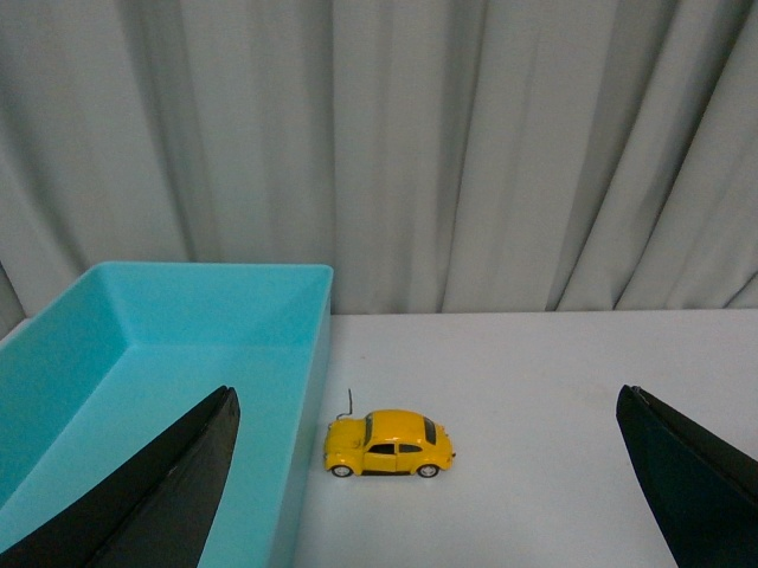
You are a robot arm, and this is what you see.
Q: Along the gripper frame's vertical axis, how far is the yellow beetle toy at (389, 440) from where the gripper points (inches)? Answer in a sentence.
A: The up/down offset of the yellow beetle toy at (389, 440) from the tool axis, in gripper coordinates, is 8.4 inches down.
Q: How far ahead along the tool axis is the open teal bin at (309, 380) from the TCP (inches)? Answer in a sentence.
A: The approach-axis offset between the TCP and the open teal bin at (309, 380) is 7.0 inches.
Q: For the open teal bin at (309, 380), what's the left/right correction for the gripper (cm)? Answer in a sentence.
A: The arm's lateral step to align the jaws with the open teal bin at (309, 380) is 5.7 centimetres to the left.
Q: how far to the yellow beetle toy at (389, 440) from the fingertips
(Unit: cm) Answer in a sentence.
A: From the end effector fingertips to the yellow beetle toy at (389, 440) it is 27.9 centimetres.
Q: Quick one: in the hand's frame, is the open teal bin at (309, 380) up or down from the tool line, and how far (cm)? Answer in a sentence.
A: The TCP, moving up or down in the gripper's frame to center on the open teal bin at (309, 380), needs to go 15.1 centimetres down.
